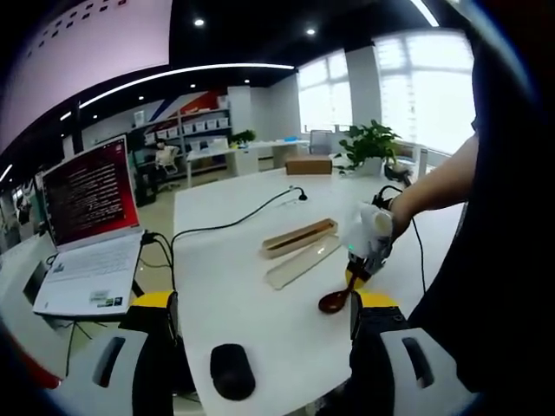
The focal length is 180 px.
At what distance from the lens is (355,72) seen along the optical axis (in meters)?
2.262

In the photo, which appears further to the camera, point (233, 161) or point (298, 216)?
point (233, 161)

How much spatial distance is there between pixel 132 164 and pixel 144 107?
2.565 meters

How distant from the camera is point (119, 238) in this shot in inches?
13.60

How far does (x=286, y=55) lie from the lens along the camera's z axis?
10.541 ft

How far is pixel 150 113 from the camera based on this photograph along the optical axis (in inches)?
163.93

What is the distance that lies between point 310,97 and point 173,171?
381.7 centimetres

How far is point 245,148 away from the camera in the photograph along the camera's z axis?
9.638ft

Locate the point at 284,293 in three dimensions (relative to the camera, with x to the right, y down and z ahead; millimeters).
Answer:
(28, 174, 352)

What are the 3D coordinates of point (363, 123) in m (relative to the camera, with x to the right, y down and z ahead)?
(1.572, -1.448, 2.564)

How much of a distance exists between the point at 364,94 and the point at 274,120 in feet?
10.880

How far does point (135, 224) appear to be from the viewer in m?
0.363

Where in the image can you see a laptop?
(87, 234)

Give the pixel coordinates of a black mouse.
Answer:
(232, 371)

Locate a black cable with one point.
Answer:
[234,224]

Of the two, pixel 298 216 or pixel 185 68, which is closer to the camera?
pixel 298 216

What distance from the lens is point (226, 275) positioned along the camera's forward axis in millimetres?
411

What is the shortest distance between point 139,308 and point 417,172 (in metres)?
1.645

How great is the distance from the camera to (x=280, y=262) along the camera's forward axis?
17.37 inches

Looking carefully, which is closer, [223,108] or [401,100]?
[401,100]
